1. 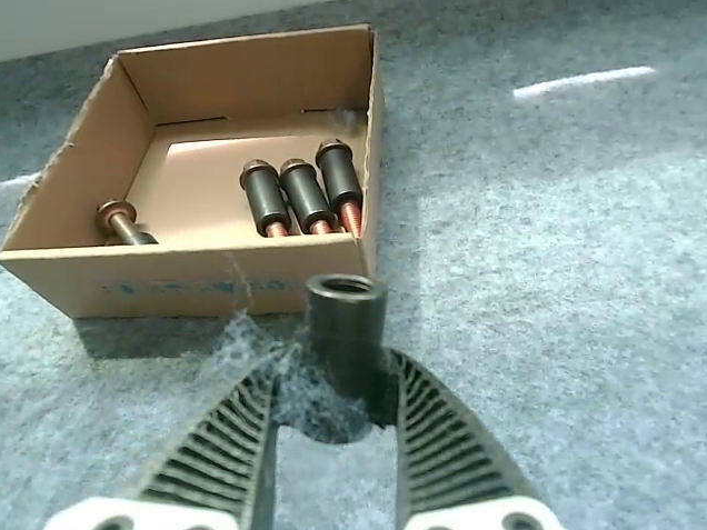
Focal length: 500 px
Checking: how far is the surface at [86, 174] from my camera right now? Maybe 269 millimeters.
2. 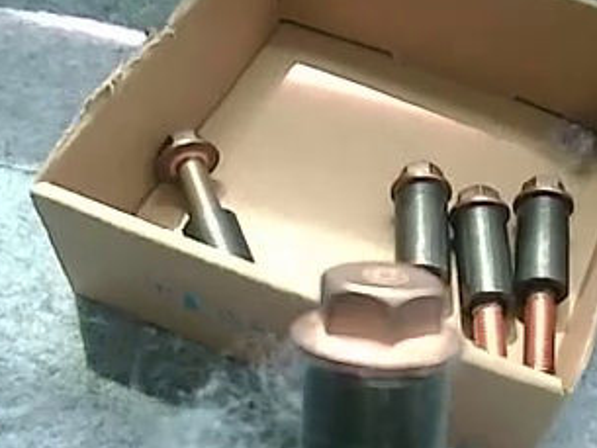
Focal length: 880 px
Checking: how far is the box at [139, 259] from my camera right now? Looks like 252 millimeters.
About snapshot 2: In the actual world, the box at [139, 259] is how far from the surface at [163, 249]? My estimate is 13 millimeters.
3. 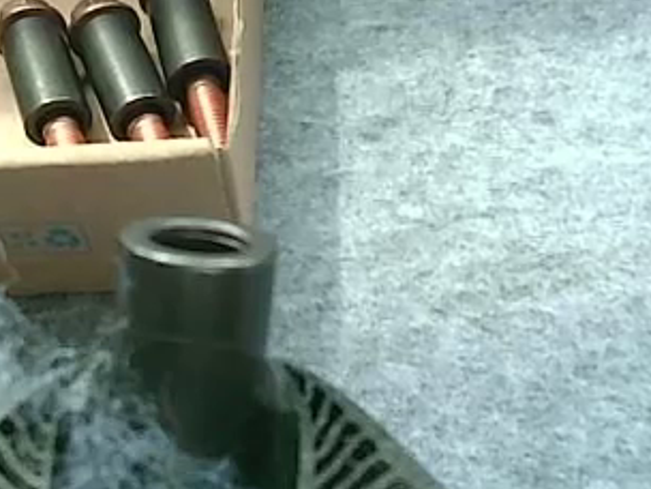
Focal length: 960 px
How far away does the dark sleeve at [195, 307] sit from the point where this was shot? Around 104 millimeters.
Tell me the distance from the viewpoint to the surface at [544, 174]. The camera is 242 millimeters from the surface at [544, 174].
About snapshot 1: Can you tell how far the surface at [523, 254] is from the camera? Its depth is about 233 millimeters.
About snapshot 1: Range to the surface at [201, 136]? The camera is 322 millimeters from the surface at [201, 136].
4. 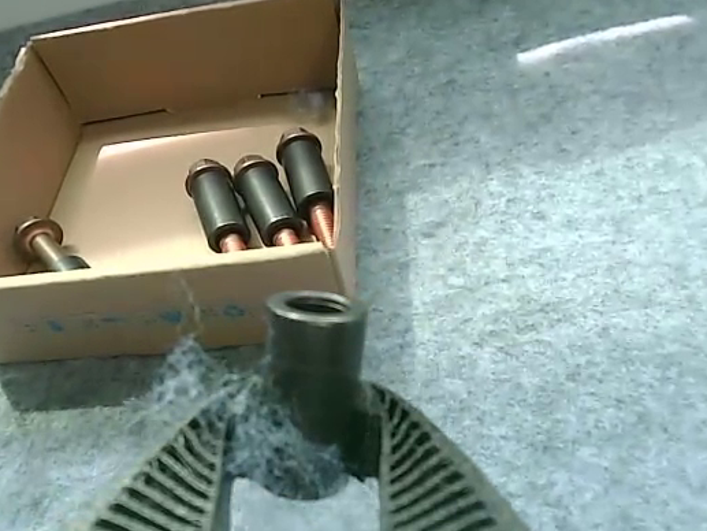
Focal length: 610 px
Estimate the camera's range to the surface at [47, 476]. Estimated at 214 millimeters.
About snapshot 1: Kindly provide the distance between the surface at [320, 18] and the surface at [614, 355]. Looks like 328 millimeters.
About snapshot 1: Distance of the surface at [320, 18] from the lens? The surface at [320, 18] sits about 394 millimeters away.
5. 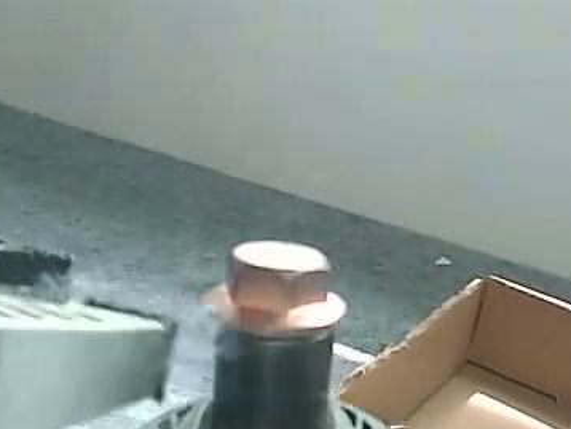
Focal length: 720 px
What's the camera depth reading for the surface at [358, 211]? The surface at [358, 211] sits about 536 millimeters away.
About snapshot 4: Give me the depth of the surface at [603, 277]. Roughly 225 millimeters.
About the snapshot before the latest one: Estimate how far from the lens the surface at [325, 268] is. It's roughly 194 millimeters from the lens.
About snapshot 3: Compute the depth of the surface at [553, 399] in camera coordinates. It's roughly 210 millimeters from the lens.
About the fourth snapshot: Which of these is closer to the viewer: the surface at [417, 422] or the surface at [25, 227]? It's the surface at [417, 422].
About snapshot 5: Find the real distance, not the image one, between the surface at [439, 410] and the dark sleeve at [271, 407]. Roughly 248 millimeters.
